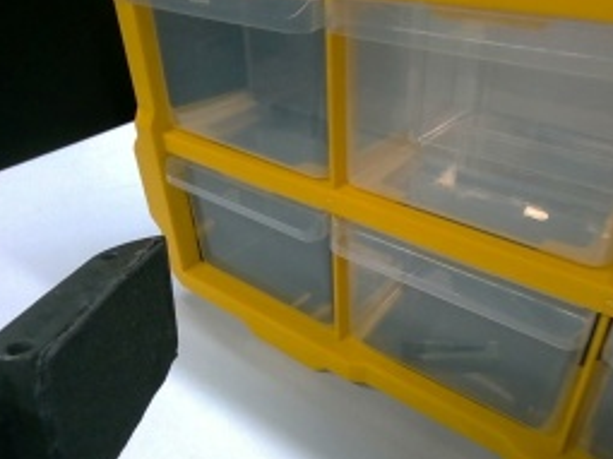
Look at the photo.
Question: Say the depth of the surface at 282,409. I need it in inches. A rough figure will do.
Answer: Somewhere near 11 in.

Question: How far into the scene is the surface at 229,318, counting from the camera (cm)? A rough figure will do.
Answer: Somewhere near 35 cm.

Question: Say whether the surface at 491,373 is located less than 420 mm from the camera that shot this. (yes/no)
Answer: Yes.

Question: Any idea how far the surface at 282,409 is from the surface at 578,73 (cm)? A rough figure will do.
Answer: It's about 22 cm.

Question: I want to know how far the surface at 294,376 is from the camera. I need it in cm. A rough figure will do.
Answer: Roughly 30 cm.

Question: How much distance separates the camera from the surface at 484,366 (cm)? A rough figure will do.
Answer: Close to 23 cm.

